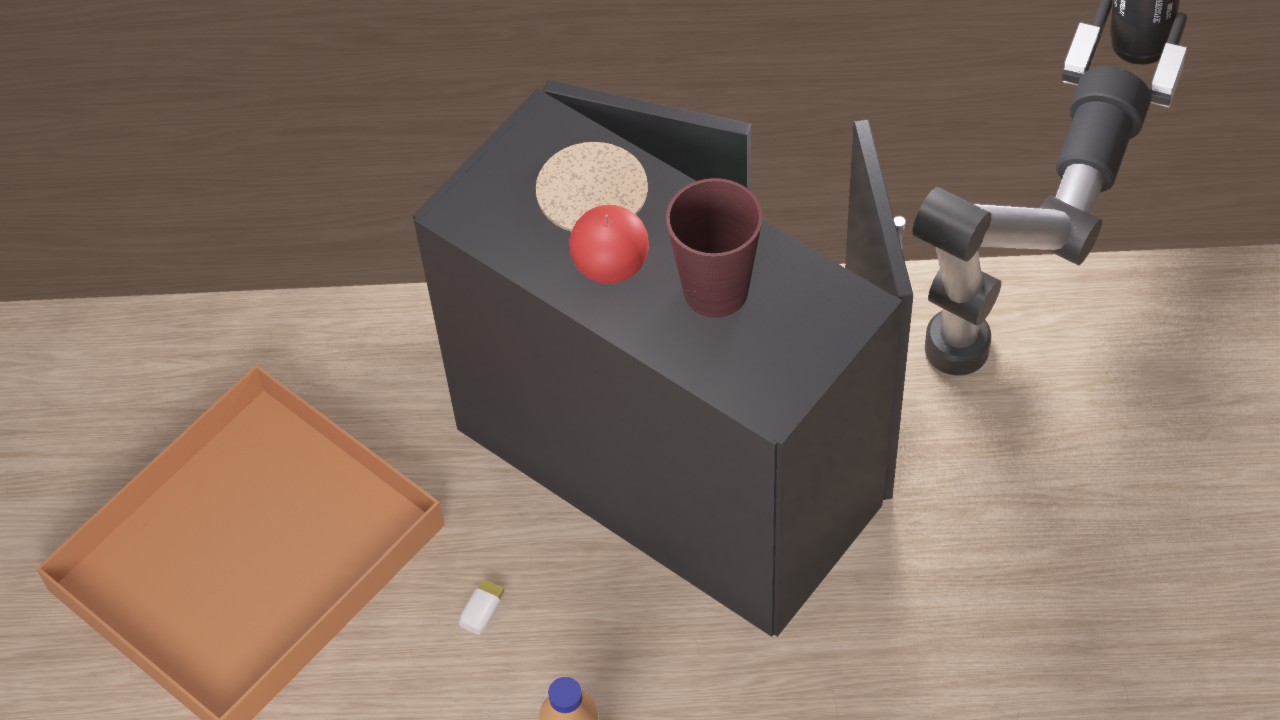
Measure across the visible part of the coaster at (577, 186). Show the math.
True size ≈ 10.0 cm
Endpoints: (537, 197), (643, 169)
Apparent size = √((643 − 537)² + (197 − 169)²) = 110 px
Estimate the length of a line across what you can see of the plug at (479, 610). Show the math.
True size ≈ 5.4 cm
Endpoints: (468, 630), (494, 584)
Apparent size = √((494 − 468)² + (630 − 584)²) = 53 px
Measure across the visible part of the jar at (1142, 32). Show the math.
True size ≈ 6.2 cm
Endpoints: (1110, 32), (1169, 32)
Apparent size = 1169 − 1110 = 59 px
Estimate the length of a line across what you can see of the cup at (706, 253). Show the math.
True size ≈ 12.0 cm
Endpoints: (696, 311), (721, 179)
Apparent size = √((721 − 696)² + (311 − 179)²) = 134 px
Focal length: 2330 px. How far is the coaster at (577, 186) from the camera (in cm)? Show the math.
Distance from the camera = focal length × true size ÷ apparent size = 2330 × 10.0 ÷ 110 = 211.8 cm
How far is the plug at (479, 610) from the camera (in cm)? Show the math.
Distance from the camera = focal length × true size ÷ apparent size = 2330 × 5.4 ÷ 53 = 237.4 cm
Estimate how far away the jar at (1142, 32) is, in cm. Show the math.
Distance from the camera = focal length × true size ÷ apparent size = 2330 × 6.2 ÷ 59 = 244.8 cm
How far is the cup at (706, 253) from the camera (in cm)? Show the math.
Distance from the camera = focal length × true size ÷ apparent size = 2330 × 12.0 ÷ 134 = 208.7 cm
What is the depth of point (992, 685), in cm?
225.2
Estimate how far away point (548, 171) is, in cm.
213.9
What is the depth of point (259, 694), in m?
2.247
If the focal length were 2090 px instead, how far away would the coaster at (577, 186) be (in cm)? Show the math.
Distance from the camera = focal length × true size ÷ apparent size = 2090 × 10.0 ÷ 110 = 190.0 cm
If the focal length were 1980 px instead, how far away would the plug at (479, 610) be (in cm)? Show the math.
Distance from the camera = focal length × true size ÷ apparent size = 1980 × 5.4 ÷ 53 = 201.7 cm
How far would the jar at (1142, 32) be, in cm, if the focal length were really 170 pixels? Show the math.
Distance from the camera = focal length × true size ÷ apparent size = 170 × 6.2 ÷ 59 = 17.9 cm
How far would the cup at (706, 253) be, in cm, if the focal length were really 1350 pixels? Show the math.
Distance from the camera = focal length × true size ÷ apparent size = 1350 × 12.0 ÷ 134 = 120.9 cm
